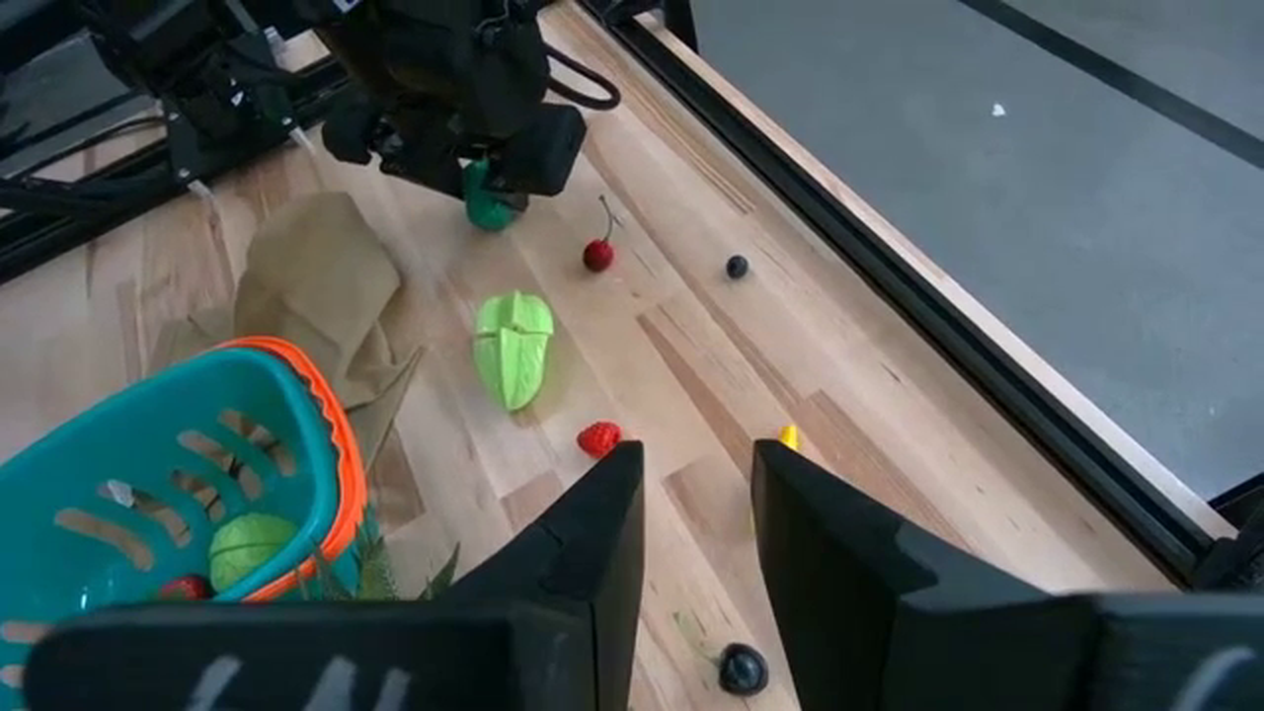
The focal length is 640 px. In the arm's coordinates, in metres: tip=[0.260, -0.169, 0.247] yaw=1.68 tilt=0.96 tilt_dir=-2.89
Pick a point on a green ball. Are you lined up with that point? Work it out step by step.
Green ball: at (257, 534)
Going straight down, the gripper lands at: (761, 670)
Error right in the picture ≈ -0.280 m
Error up in the picture ≈ 0.071 m
Picture right, in the arm's axes = (cos(yaw), sin(yaw)) = (cos(1.68), sin(1.68)) = (-0.109, 0.994)
Picture up, in the arm's axes = (-sin(yaw), cos(yaw)) = (-0.994, -0.109)
Move = error right × picture right + error up × picture up = -0.280 × (-0.109, 0.994) + 0.071 × (-0.994, -0.109) = (-0.040, -0.286) m
Goal = tip + move = (0.260, -0.169) + (-0.040, -0.286) = (0.220, -0.455) m
Length of the move = √((-0.040)² + (-0.286)²) = 0.289 m
Lined up (within 0.02 m)? 0.289 ≥ 0.02, so no
